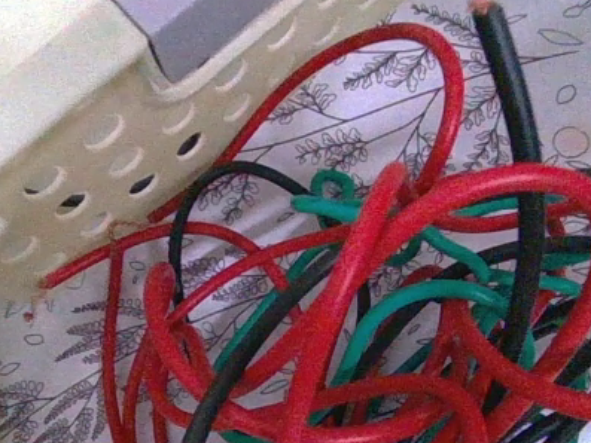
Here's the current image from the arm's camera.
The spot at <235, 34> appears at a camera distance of 9 centimetres.
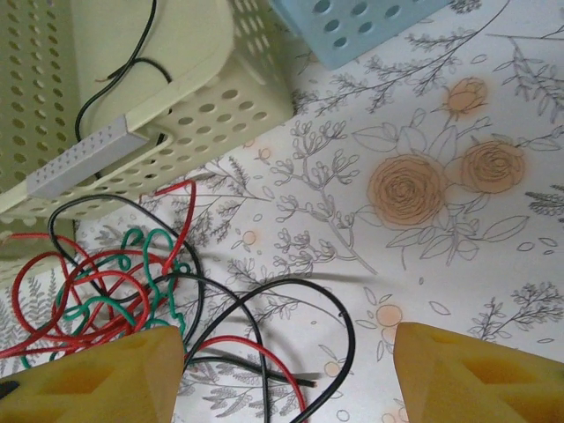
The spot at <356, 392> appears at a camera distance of 18 centimetres.
